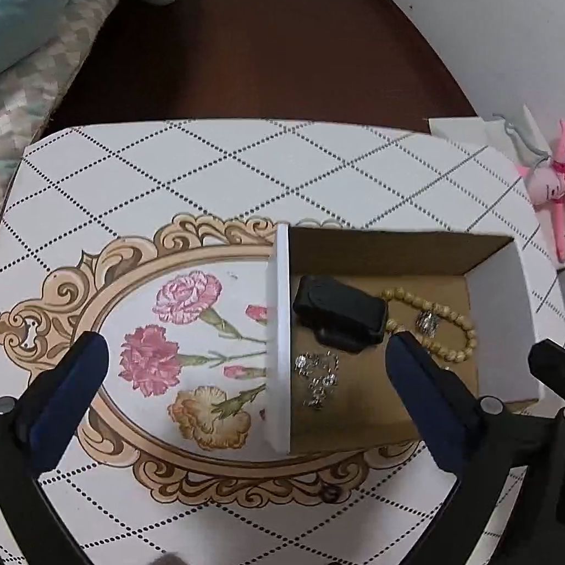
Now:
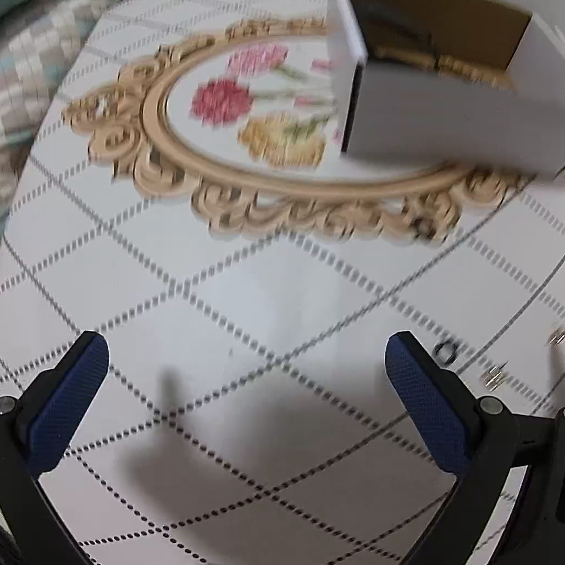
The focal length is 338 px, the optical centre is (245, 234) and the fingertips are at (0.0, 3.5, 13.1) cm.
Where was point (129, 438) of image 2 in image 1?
out of view
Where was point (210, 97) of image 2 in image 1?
[138, 354]
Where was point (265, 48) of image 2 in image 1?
[197, 278]
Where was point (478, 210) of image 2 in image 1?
[383, 470]
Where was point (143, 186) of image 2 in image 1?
[88, 447]
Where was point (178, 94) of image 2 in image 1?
[108, 333]
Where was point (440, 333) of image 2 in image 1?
[331, 558]
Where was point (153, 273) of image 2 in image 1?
[111, 519]
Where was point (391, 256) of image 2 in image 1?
[300, 513]
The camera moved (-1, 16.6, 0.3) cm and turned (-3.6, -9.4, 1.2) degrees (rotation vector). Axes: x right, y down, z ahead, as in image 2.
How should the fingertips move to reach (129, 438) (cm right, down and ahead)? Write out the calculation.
In image 1: out of view, so can't triangulate
Depth ≈ 14.2 cm
Right of the camera ≈ -5.9 cm
Down from the camera ≈ 10.4 cm
From the fingertips = (right, down, depth) - fingertips = (-5.9, 10.4, 14.2) - (0.0, 3.5, 13.1) = (-5.9, 6.9, 1.1) cm
Between the fingers? no
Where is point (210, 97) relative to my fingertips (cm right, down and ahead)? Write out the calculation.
In image 1: (138, 354)
Lens distortion: too large to triangulate
Depth ≈ 22.3 cm
Right of the camera ≈ -2.5 cm
Down from the camera ≈ -9.7 cm
From the fingertips = (right, down, depth) - fingertips = (-2.5, -9.7, 22.3) - (0.0, 3.5, 13.1) = (-2.5, -13.2, 9.2) cm
Between the fingers? no
